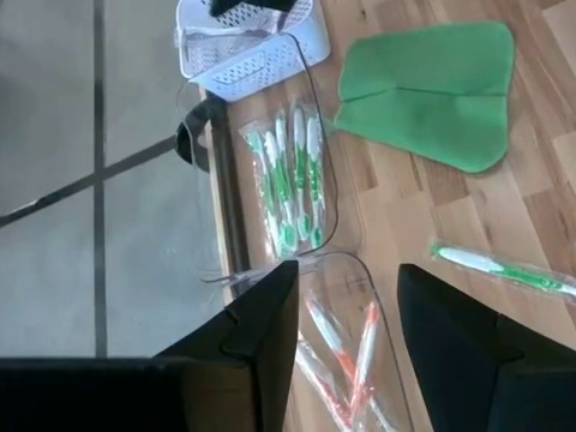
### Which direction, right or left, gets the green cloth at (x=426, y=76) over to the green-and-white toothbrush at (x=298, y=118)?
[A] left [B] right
[A] left

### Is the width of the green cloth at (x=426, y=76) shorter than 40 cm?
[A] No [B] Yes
[B] Yes

